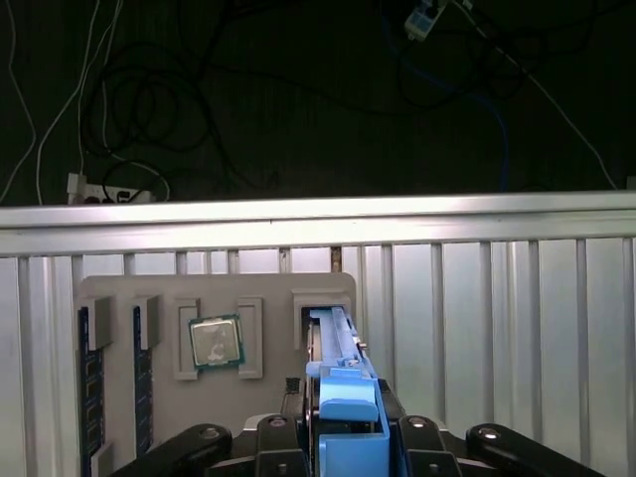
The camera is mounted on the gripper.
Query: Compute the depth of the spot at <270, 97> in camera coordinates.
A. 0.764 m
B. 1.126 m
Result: B
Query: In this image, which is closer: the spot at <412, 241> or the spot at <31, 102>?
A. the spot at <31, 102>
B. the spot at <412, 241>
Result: B
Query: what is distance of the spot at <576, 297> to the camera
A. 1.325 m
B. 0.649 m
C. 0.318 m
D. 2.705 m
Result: C
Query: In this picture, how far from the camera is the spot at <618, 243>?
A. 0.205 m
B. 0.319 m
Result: B
